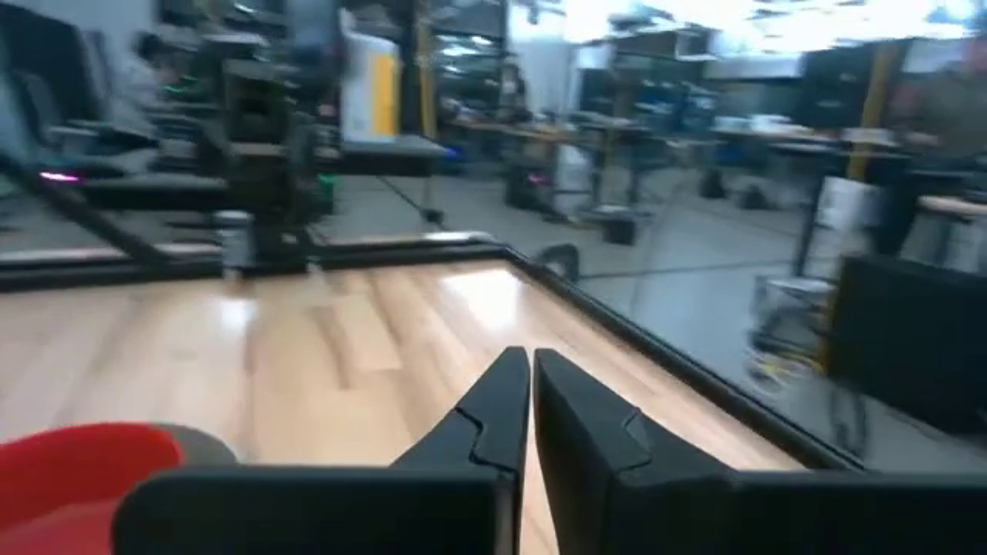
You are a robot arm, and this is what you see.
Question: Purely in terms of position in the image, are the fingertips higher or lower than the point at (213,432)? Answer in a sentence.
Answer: In the image, the fingertips appear higher than the point at (213,432).

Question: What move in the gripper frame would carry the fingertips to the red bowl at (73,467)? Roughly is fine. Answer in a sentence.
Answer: It's 23 centimeters to the left, 13 centimeters down and 12 centimeters forward.

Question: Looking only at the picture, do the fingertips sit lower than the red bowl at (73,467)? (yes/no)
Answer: No.

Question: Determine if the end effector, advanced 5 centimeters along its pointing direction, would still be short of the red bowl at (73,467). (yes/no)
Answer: yes

